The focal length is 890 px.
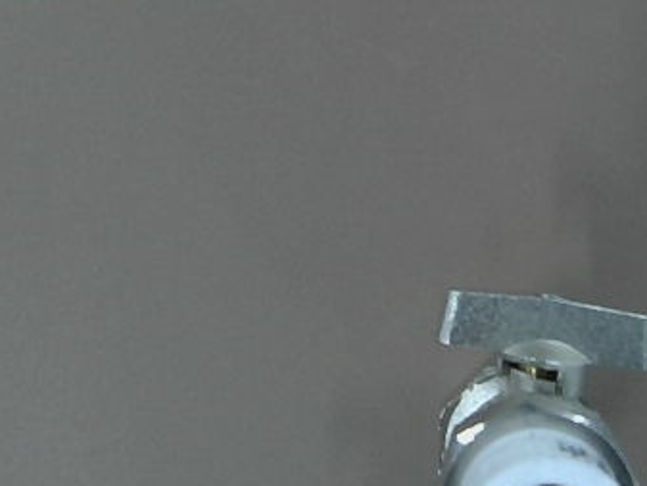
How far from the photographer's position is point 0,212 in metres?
0.27

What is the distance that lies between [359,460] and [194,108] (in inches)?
4.43

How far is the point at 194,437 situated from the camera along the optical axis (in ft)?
0.88

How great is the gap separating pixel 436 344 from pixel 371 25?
94mm

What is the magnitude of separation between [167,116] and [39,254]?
5.5 centimetres

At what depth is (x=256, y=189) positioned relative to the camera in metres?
0.26

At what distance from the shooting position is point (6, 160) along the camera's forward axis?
269 millimetres

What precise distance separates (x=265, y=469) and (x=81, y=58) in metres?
0.13

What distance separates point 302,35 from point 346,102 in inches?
0.91

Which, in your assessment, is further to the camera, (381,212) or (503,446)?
(381,212)

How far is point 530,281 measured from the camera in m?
0.25

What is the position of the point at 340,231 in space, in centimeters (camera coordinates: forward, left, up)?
(25.8, -0.5, 0.3)

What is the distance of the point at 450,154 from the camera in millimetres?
253

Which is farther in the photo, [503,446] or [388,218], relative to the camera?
[388,218]

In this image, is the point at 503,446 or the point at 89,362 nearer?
the point at 503,446

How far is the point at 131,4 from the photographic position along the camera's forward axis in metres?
0.26

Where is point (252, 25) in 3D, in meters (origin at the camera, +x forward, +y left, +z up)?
(0.257, 0.020, 0.063)

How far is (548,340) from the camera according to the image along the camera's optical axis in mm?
200

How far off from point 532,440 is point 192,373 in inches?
4.89

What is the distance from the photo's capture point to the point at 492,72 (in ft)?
0.82

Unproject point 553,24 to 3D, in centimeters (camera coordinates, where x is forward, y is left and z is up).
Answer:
(24.7, -6.6, 6.2)
